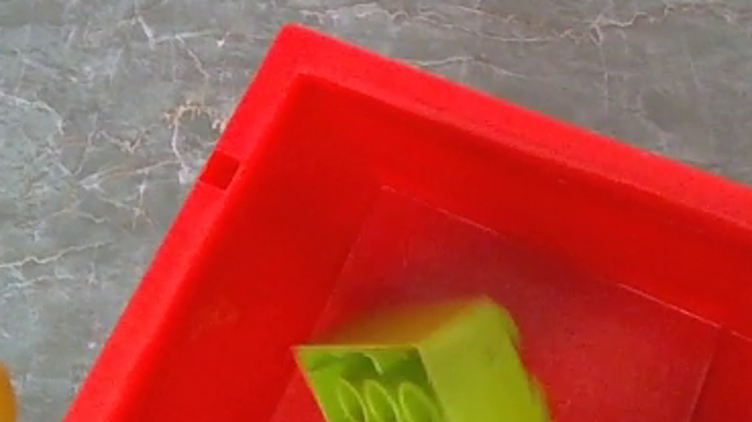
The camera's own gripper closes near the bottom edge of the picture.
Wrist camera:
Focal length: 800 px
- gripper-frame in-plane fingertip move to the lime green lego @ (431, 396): 1 cm right; 6 cm down
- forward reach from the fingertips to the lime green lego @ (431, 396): 6 cm
